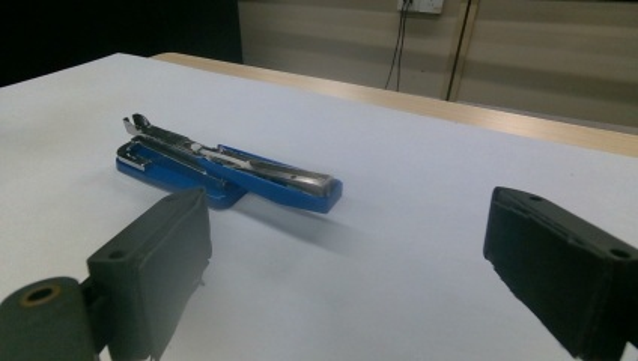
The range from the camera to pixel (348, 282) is 19.4 centimetres.
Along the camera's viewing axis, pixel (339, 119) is 36.2 centimetres out.
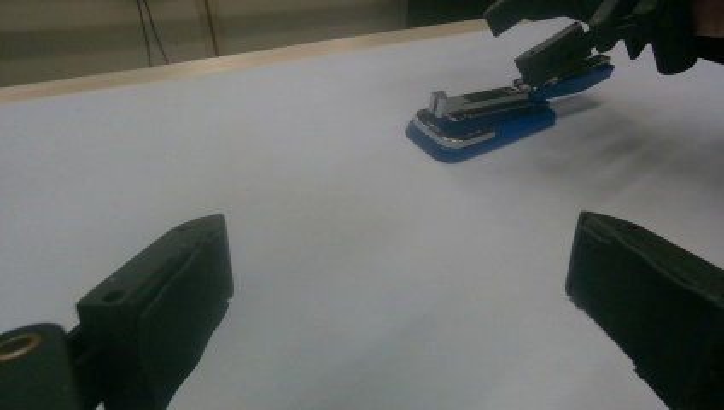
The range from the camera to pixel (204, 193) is 23.7 centimetres.
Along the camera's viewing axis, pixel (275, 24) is 145.0 centimetres out.
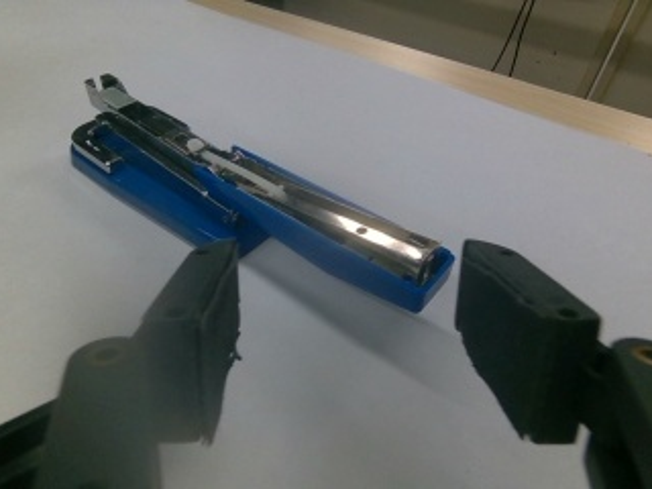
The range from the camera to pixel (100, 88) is 23.0 centimetres.
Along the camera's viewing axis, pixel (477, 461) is 13.8 centimetres out.
